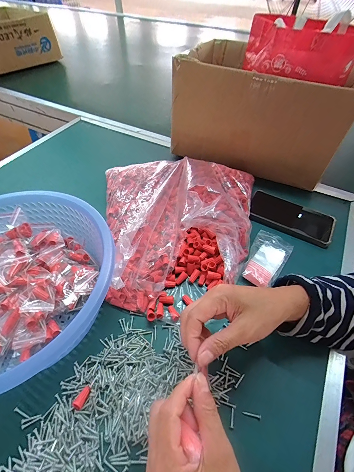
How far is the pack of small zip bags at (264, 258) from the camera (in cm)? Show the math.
Edges: (278, 236), (253, 285)
Physical size ≈ 9.4 cm
Apparent size = √((278 - 253)² + (285 - 236)²) = 55 px
Focal length ≈ 240 px
Depth = focal length × physical size / apparent size = 240 × 9.4 / 55 = 41.0 cm
